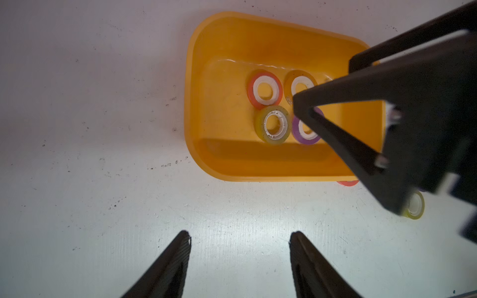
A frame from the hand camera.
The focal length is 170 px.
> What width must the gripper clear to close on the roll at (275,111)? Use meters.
0.047 m
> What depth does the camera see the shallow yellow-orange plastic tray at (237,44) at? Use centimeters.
21.2 cm
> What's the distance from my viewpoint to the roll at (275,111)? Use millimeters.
227 mm
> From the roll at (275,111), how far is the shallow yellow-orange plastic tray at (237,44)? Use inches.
3.7 in
